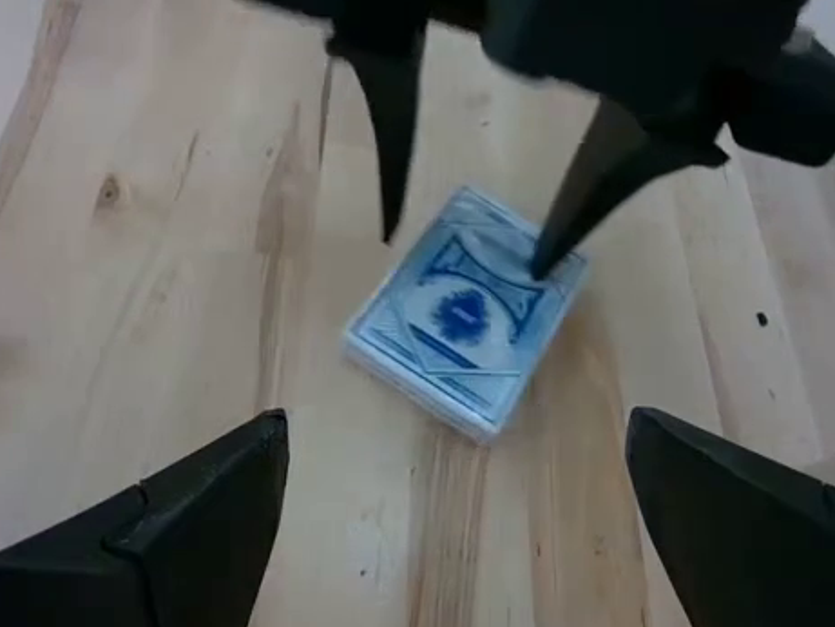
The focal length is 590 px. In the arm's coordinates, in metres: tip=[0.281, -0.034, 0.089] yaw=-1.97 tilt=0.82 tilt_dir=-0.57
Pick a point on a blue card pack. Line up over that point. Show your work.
Blue card pack: at (459, 321)
Spot straight below the gripper: (384, 516)
Gap right in the picture: about 0.025 m
Gap up in the picture: about 0.068 m
Picture right, in the arm's axes = (cos(yaw), sin(yaw)) = (cos(-1.97), sin(-1.97)) = (-0.389, -0.921)
Picture up, in the arm's axes = (-sin(yaw), cos(yaw)) = (0.921, -0.389)
Move = gap right * picture right + gap up * picture up = 0.025 * (-0.389, -0.921) + 0.068 * (0.921, -0.389) = (0.053, -0.049) m
Goal = tip + move = (0.281, -0.034) + (0.053, -0.049) = (0.334, -0.083) m
Distance to move = sqrt(0.053^2 + (-0.049)^2) = 0.072 m
Lined up before moving (within 0.02 m)? 0.072 >= 0.02, so no
